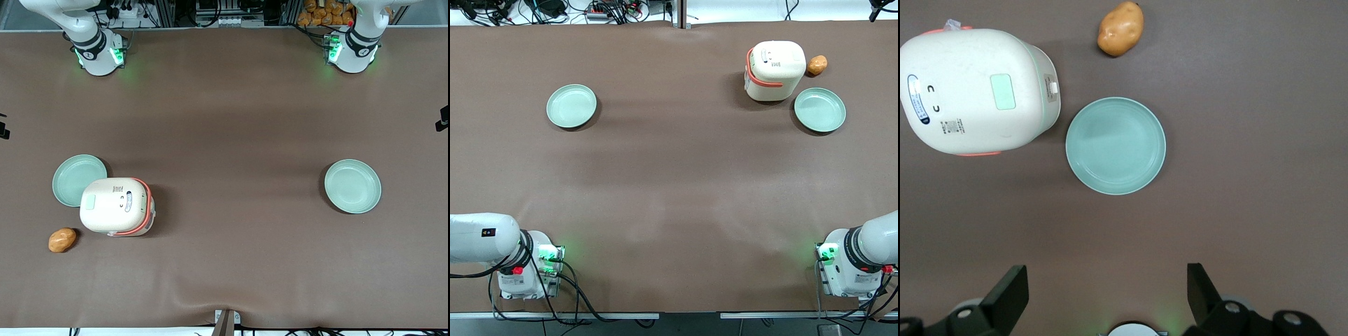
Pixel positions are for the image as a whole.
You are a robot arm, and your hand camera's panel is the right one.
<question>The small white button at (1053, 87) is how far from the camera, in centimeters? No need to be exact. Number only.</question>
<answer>44</answer>
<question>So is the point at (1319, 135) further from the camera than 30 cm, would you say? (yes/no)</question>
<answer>yes</answer>
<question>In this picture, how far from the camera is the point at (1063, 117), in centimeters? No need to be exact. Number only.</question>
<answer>54</answer>
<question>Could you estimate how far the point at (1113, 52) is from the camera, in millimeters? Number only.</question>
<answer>467</answer>
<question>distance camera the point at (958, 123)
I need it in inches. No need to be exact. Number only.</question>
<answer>14</answer>
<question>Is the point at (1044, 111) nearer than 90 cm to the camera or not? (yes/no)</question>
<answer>yes</answer>
